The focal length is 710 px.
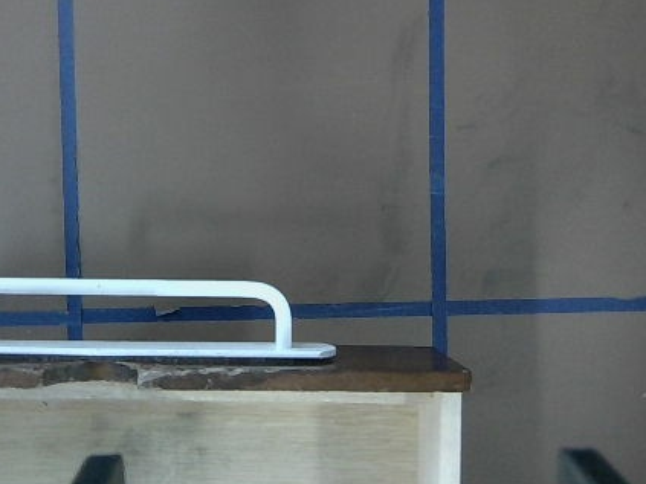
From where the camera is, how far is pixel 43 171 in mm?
461

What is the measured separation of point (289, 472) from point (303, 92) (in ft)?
0.78

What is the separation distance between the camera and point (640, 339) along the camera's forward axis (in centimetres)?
48.9

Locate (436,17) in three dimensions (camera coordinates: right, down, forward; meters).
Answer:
(0.074, -0.147, 0.460)

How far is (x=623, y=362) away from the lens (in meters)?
0.49

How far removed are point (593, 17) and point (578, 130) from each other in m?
0.07

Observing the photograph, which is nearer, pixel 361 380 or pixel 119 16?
pixel 361 380

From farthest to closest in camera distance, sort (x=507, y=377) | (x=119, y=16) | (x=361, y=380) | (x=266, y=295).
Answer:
(x=507, y=377)
(x=119, y=16)
(x=266, y=295)
(x=361, y=380)

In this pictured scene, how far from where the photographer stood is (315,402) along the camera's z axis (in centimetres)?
36.8

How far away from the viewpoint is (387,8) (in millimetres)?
458

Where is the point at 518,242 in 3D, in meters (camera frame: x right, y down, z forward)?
(0.130, 0.000, 0.479)

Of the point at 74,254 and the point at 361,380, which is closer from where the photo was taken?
the point at 361,380

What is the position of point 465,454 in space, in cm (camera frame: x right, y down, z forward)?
(9.6, 14.4, 49.3)

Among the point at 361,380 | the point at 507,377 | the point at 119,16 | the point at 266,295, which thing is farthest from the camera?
the point at 507,377

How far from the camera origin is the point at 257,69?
459mm

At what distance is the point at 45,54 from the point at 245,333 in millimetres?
229

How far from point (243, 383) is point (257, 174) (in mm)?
198

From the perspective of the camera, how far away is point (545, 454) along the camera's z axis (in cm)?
49.5

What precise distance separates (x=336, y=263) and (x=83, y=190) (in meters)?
0.18

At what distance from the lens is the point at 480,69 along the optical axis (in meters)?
0.47

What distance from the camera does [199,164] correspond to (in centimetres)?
46.4

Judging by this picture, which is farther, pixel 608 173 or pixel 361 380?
pixel 608 173

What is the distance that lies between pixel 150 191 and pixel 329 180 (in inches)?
4.70
